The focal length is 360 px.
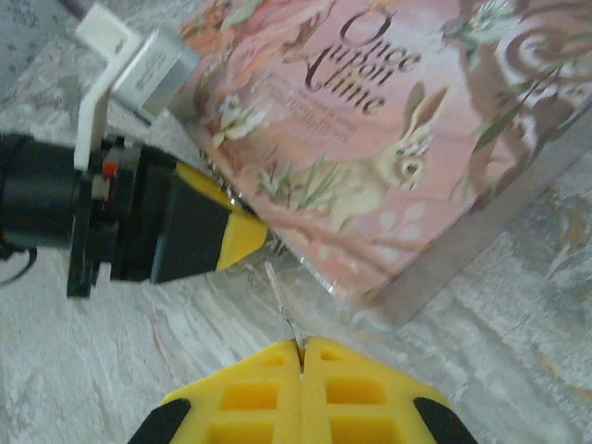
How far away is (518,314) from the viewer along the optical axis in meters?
0.186

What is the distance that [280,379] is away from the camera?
7.1 centimetres

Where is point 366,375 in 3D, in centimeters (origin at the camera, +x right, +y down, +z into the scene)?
(1.4, 3.1, 7.2)

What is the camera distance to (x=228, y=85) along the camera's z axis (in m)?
0.213

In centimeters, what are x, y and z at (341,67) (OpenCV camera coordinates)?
(2.3, -8.1, 18.6)

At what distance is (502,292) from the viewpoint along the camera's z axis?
19.2 cm

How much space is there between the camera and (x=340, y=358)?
80mm

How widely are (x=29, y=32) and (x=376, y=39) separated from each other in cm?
67.5

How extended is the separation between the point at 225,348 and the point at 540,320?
18.3cm

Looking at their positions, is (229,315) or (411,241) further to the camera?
(229,315)

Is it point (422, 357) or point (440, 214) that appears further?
point (422, 357)

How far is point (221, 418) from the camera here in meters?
0.059

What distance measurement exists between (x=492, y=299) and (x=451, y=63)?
0.402 ft

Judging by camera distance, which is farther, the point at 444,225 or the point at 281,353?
the point at 444,225

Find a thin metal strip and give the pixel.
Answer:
[279, 298]

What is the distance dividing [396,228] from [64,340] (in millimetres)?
289

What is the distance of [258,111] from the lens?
196mm

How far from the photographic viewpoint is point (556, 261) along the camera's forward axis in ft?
0.621
